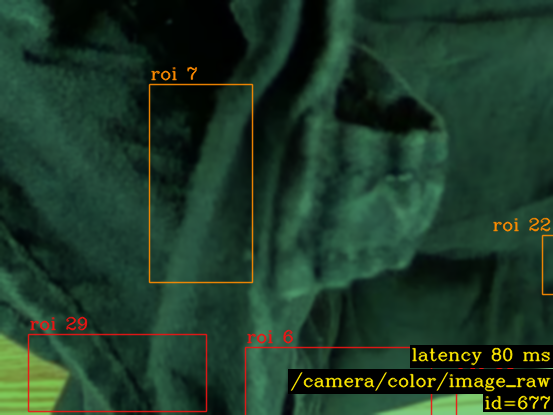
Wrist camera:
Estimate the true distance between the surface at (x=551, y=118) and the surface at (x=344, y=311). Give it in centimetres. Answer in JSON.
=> {"estimate_cm": 10.6}
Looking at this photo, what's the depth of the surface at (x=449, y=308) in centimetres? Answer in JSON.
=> {"estimate_cm": 28.3}
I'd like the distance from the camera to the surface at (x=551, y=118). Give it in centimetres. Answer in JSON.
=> {"estimate_cm": 26.6}
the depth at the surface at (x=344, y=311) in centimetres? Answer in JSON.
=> {"estimate_cm": 26.9}
